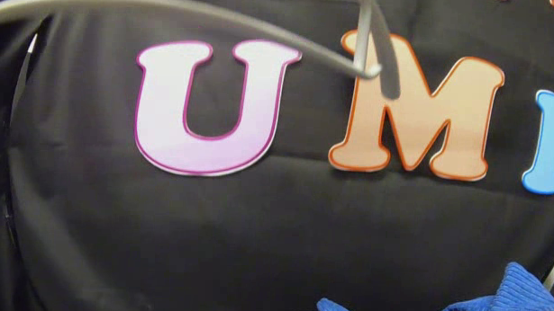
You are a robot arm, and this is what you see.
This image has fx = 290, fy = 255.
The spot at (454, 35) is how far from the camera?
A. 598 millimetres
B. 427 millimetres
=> B
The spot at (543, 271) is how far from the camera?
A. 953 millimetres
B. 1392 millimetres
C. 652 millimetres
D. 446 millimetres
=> D
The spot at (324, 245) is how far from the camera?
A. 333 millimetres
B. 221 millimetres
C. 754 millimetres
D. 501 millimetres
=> D
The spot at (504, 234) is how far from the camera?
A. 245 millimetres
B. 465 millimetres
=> B
